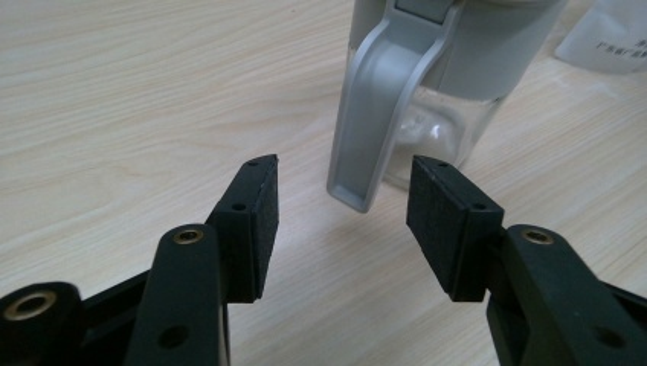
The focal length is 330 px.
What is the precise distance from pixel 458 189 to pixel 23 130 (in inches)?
9.34

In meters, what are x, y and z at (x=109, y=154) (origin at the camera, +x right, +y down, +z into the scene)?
(-0.119, -0.015, 0.184)

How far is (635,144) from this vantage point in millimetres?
211

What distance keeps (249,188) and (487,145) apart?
0.17 metres

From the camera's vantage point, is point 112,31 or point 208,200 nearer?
point 208,200

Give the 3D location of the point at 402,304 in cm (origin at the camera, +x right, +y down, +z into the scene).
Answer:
(3.5, 5.4, 14.5)

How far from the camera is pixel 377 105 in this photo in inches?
4.37

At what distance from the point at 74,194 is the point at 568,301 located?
0.20 m

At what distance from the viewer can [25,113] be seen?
0.20 m

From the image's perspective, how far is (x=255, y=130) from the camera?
7.90 inches

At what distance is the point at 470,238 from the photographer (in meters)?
0.08

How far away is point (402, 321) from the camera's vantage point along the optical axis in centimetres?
14.1

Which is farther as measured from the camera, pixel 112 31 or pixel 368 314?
pixel 112 31

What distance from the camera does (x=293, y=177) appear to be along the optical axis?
0.595 feet

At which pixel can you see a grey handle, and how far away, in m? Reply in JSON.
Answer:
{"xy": [374, 115], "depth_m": 0.113}

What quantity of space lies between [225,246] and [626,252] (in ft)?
0.65

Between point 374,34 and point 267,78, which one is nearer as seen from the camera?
point 374,34

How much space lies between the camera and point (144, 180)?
0.575 ft
